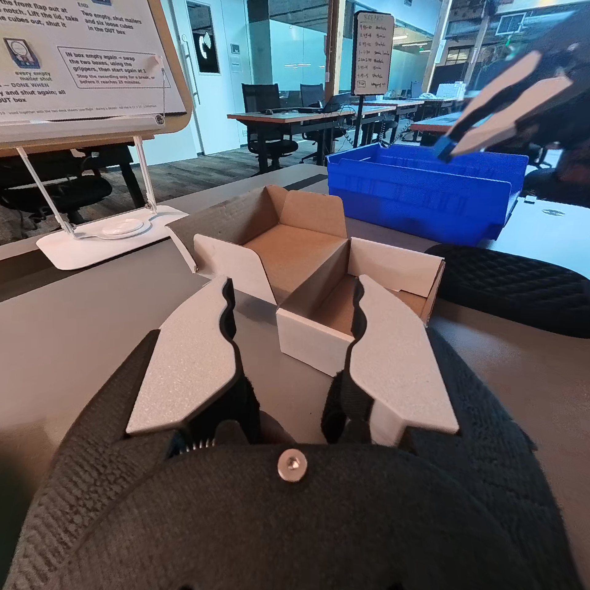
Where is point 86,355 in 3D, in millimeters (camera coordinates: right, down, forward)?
(-195, 57, 232)

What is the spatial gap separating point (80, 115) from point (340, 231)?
1.210ft

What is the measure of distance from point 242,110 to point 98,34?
18.953ft

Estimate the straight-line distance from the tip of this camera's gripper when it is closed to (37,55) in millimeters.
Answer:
427

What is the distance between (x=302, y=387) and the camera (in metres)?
0.205

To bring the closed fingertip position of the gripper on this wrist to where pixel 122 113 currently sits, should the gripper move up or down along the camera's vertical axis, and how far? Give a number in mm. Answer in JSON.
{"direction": "up", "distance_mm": 249}

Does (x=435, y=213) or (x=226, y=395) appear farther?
(x=435, y=213)

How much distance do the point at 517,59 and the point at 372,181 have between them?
0.641 ft

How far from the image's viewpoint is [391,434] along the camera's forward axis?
0.209ft

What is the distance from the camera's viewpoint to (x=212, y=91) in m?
4.376

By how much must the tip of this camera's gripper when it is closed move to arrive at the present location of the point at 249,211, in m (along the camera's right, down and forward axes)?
(-0.054, -0.091, 0.155)

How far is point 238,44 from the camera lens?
4.433 metres

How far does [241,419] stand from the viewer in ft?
0.599

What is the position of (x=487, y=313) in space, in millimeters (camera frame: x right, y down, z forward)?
(210, 20, 270)

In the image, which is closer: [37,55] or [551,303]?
[551,303]

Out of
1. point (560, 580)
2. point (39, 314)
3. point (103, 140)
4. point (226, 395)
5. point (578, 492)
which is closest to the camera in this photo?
point (560, 580)

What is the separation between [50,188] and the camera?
1.391 meters

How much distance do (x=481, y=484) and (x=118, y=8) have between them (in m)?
0.573

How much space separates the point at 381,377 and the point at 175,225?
22.1cm

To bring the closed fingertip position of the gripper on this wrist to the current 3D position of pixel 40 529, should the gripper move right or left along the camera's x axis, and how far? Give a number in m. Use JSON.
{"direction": "left", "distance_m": 0.045}

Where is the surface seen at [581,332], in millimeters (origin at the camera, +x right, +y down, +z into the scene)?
(276, 36, 238)

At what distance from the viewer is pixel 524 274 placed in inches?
11.49

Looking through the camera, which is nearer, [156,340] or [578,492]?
[156,340]

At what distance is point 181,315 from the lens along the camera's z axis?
96 mm

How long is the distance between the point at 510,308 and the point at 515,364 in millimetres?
68

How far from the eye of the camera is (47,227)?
2163 mm

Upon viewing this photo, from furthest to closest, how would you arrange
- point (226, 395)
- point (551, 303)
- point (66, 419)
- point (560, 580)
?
point (551, 303) → point (66, 419) → point (226, 395) → point (560, 580)
